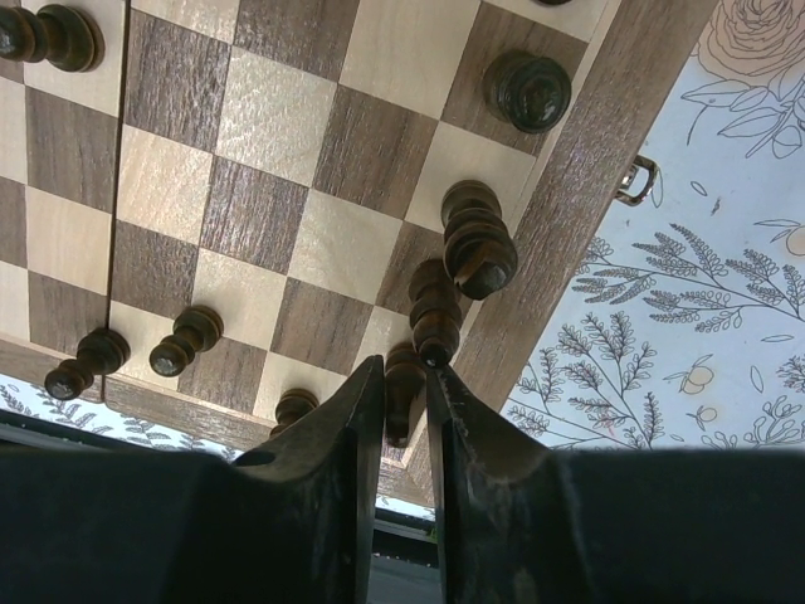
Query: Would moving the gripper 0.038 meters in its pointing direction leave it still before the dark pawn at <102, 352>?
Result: Nope
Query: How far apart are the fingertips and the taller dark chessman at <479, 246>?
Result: 6.0 centimeters
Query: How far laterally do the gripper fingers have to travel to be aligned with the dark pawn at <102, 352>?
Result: Left by 10.4 centimeters
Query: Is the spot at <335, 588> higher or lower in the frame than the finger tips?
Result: Lower
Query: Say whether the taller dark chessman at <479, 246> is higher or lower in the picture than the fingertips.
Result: Higher
